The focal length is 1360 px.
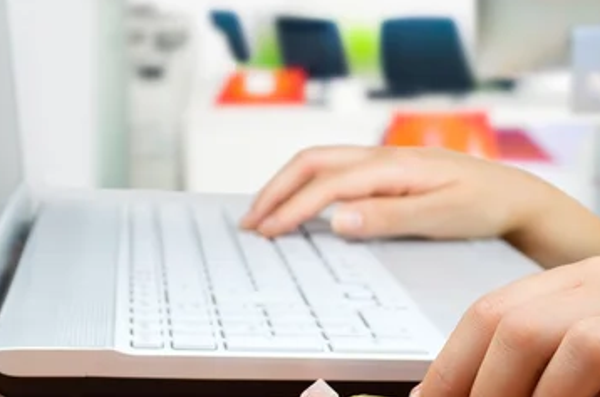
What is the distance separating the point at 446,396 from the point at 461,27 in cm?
406

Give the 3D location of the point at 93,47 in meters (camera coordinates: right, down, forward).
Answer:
(-0.65, -0.48, 4.33)

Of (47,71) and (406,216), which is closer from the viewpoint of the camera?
(406,216)

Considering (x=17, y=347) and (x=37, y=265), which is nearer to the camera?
(x=17, y=347)

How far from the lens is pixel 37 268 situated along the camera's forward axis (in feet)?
2.43

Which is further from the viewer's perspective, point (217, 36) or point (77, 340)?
point (217, 36)

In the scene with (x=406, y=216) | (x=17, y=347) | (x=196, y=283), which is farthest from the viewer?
(x=406, y=216)

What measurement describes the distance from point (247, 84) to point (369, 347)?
3784 millimetres

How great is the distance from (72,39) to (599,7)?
5.35 ft

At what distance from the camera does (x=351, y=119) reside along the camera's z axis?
406cm

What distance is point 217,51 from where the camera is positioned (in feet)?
14.8

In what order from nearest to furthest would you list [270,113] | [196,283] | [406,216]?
[196,283] < [406,216] < [270,113]

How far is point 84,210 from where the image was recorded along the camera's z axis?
3.35ft

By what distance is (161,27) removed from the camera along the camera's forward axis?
4.48 metres

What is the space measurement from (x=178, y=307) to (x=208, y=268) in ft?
0.41

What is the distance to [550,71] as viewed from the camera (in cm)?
417

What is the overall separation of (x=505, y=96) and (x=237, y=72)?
0.88 meters

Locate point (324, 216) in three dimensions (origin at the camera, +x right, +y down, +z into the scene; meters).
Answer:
(0.02, 0.01, 1.02)

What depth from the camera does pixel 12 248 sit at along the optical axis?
2.92ft

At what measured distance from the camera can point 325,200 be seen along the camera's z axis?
0.93 metres

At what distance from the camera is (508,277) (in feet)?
2.61

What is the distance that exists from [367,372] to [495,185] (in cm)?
42

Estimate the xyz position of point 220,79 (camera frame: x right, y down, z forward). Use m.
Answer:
(-0.26, -0.39, 4.47)
